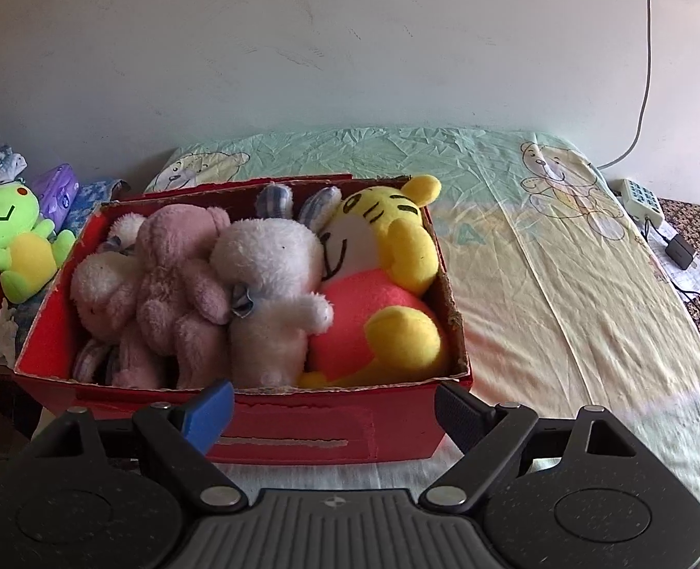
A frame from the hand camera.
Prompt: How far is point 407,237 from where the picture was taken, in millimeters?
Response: About 235 millimeters

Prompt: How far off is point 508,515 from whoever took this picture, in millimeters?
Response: About 50 millimeters

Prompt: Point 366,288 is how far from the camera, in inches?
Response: About 9.5 inches

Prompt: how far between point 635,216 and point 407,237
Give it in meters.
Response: About 0.712 meters

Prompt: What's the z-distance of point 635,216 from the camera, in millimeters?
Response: About 645 millimeters

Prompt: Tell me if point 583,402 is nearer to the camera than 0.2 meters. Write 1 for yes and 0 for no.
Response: 0

